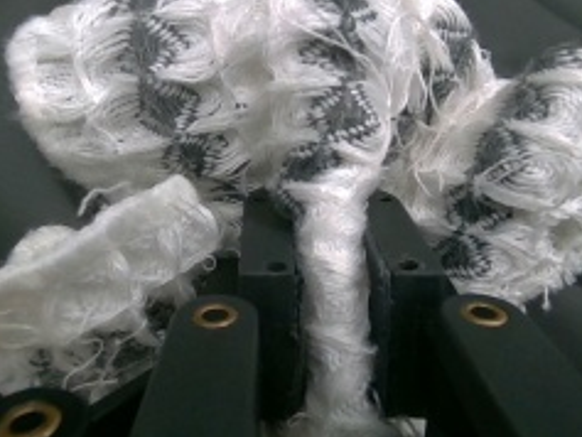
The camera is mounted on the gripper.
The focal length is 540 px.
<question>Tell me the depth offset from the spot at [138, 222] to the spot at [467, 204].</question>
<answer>2.1 cm.</answer>
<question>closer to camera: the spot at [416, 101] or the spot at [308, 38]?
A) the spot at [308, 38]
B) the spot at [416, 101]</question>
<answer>A)</answer>
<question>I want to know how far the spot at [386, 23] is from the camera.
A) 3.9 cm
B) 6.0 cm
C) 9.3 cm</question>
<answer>C)</answer>
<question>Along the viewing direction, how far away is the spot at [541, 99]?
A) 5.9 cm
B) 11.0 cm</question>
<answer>B)</answer>
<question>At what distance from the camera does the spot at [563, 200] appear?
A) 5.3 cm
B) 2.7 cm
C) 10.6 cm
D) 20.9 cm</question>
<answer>C)</answer>
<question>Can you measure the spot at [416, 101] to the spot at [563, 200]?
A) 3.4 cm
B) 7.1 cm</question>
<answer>A)</answer>
